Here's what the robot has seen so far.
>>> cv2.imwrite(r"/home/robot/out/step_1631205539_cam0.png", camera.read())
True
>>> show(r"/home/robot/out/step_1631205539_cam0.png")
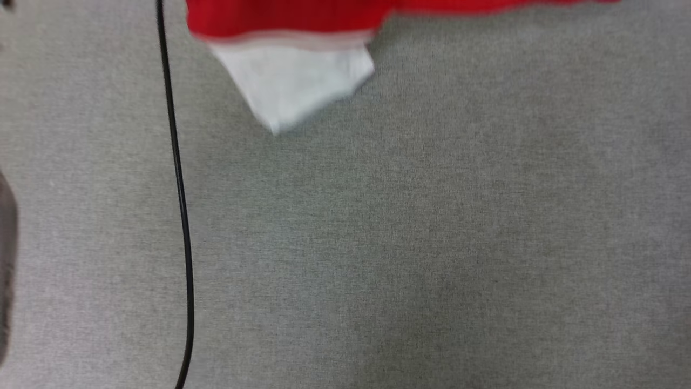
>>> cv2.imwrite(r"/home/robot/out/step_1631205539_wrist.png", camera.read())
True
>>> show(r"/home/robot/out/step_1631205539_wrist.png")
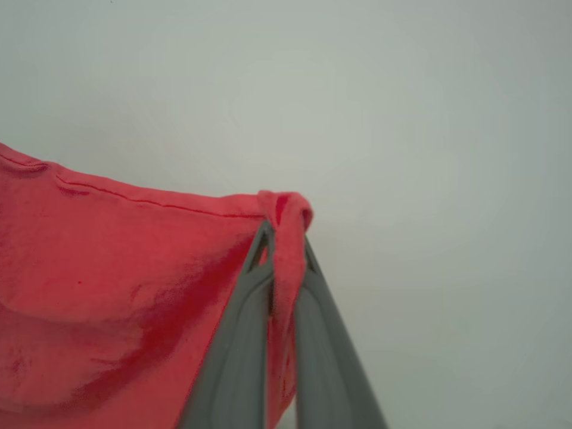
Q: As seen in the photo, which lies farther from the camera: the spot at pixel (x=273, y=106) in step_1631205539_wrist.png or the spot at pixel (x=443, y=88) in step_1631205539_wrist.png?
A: spot at pixel (x=273, y=106) in step_1631205539_wrist.png
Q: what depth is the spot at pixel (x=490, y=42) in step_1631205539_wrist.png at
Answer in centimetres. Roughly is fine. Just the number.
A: 24
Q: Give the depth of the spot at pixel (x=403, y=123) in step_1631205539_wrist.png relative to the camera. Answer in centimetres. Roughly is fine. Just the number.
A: 28
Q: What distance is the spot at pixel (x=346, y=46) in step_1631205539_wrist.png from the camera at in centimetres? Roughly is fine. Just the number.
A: 27
